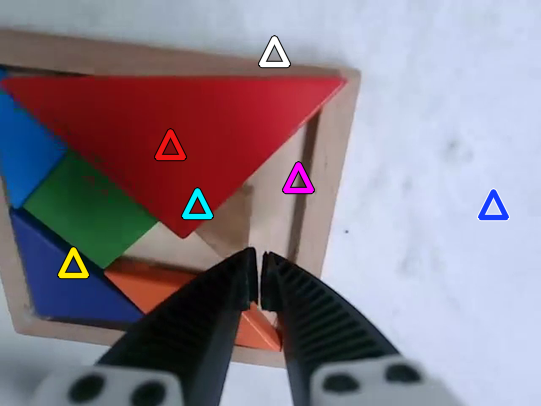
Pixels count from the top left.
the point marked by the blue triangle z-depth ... 12.8 cm
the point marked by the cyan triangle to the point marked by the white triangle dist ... 5.2 cm
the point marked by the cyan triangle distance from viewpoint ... 12.2 cm
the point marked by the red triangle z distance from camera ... 11.5 cm
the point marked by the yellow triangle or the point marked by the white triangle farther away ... the point marked by the yellow triangle
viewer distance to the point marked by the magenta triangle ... 12.6 cm
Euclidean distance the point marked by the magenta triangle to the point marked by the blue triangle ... 6.6 cm
